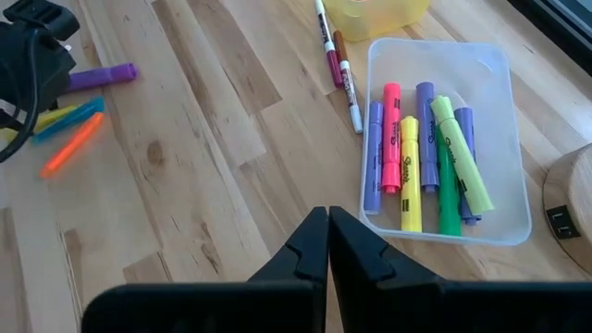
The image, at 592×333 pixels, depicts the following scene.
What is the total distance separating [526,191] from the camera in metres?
0.29

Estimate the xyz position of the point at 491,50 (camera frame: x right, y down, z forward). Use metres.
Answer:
(0.173, -0.106, 0.271)

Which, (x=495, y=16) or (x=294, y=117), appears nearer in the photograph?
(x=294, y=117)

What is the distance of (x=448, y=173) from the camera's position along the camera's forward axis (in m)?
0.28

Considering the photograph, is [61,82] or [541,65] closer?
[61,82]

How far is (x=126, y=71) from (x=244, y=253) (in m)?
0.25

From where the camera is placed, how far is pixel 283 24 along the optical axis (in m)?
0.38

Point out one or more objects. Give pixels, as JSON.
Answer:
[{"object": "clear bin", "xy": [518, 227]}]

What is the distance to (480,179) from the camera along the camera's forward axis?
0.865 ft

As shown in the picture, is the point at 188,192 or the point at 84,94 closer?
the point at 188,192

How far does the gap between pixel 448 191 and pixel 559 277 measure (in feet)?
0.39

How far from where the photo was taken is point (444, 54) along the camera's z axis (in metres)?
0.29

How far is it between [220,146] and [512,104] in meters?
0.32

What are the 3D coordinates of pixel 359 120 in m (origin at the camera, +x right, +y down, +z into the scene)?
(0.062, -0.049, 0.321)

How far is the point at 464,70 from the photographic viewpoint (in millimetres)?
311

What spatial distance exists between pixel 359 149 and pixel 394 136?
0.04m

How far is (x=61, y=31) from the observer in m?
0.29

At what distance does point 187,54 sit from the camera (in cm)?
37.2
